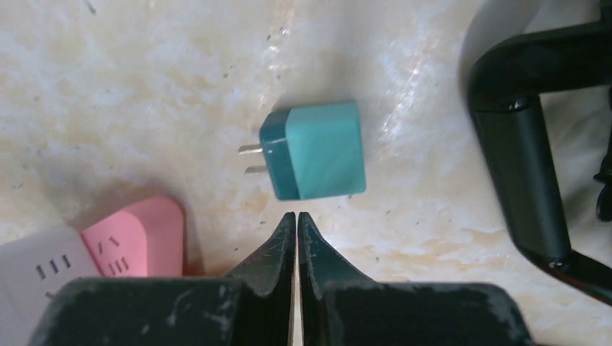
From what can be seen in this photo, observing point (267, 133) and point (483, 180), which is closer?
point (267, 133)

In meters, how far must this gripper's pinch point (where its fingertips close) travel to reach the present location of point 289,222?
0.022

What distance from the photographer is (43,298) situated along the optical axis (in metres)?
0.156

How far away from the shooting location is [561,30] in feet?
0.317

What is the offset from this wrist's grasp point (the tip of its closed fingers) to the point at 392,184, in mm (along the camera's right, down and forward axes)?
(52, -15, 25)

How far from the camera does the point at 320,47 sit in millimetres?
140

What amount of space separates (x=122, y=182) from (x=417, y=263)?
0.198m

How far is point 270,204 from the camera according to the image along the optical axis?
0.192 m

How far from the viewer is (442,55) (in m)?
0.135

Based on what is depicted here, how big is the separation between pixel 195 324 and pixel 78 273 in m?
0.189

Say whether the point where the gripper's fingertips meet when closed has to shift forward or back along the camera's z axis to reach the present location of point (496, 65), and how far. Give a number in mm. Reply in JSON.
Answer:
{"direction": "back", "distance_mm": 34}

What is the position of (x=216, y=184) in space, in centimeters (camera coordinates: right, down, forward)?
(-5.4, 0.5, 18.9)

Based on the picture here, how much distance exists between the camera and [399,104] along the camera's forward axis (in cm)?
14.9

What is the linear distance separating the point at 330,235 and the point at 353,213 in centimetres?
2.3

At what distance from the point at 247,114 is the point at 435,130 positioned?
95 mm

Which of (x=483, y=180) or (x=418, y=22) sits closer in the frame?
(x=418, y=22)

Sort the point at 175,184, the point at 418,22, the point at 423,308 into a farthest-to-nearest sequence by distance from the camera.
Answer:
the point at 175,184 → the point at 418,22 → the point at 423,308

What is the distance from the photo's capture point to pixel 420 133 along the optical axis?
0.156m

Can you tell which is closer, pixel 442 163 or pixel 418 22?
pixel 418 22

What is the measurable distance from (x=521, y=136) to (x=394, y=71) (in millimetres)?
59

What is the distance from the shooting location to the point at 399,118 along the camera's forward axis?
153 millimetres

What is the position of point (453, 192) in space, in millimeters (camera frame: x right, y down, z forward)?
(81, 9, 172)

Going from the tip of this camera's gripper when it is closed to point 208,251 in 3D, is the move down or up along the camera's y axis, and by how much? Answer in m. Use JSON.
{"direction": "down", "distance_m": 0.034}

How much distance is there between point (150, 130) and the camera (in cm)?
17.4

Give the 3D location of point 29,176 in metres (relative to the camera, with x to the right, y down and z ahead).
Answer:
(-0.183, 0.001, 0.204)

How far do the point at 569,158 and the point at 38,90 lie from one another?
0.920 feet

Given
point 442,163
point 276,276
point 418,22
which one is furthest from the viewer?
point 442,163
